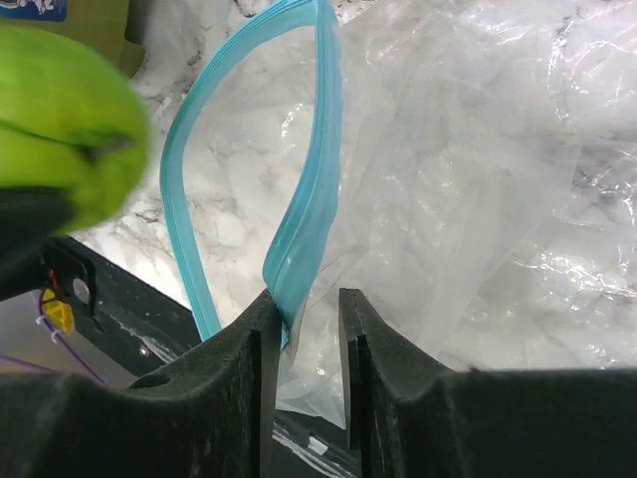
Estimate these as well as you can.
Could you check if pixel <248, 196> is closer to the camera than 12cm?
no
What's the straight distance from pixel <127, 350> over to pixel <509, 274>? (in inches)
15.7in
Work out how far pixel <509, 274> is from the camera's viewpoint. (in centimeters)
21.1cm
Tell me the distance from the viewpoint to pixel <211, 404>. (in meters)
0.060m
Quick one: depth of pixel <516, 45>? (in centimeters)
18.0cm
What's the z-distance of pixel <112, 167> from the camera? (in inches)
5.5in
